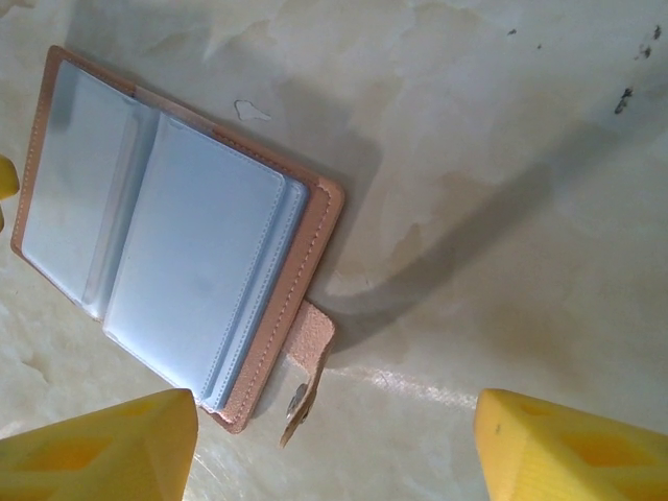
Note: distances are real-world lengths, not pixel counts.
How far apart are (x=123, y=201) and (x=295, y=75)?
0.283 feet

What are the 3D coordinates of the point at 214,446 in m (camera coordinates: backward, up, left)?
(-0.170, -0.080, 0.050)

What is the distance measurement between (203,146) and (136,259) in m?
0.055

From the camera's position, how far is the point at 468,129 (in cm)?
11.7

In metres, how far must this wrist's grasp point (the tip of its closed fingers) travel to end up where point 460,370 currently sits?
0.049

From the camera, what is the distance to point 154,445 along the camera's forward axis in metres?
0.073

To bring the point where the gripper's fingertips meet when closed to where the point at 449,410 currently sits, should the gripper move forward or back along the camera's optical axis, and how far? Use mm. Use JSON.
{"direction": "forward", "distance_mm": 34}

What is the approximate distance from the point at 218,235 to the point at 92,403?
12.6 centimetres

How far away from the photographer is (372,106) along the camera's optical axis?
0.128 metres

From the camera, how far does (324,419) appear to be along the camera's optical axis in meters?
0.147

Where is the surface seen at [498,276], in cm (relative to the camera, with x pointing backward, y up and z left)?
(-11.7, -0.6, -4.7)

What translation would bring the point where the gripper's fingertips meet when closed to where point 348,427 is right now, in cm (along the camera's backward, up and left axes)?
(-5.0, -2.5, -0.4)

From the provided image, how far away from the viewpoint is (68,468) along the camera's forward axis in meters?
0.066

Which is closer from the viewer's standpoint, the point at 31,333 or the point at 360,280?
the point at 360,280

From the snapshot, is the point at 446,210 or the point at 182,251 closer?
the point at 446,210

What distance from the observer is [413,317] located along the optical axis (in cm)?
12.9

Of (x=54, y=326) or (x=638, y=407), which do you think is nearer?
(x=638, y=407)

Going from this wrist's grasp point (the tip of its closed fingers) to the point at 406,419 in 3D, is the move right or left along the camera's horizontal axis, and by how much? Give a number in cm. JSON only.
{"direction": "right", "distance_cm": 2.3}

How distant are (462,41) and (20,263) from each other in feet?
0.780

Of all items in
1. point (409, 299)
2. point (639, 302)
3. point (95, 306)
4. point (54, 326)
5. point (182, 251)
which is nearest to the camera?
point (639, 302)

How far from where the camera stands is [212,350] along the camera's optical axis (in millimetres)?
154

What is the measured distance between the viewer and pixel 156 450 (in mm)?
74

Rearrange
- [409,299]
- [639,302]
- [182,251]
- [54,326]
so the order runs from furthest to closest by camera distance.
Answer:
[54,326]
[182,251]
[409,299]
[639,302]

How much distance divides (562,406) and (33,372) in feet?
0.836

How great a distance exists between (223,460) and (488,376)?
0.376 ft

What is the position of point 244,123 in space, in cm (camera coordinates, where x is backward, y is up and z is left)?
(-14.9, 4.8, 3.2)

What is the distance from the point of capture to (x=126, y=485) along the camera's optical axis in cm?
6.4
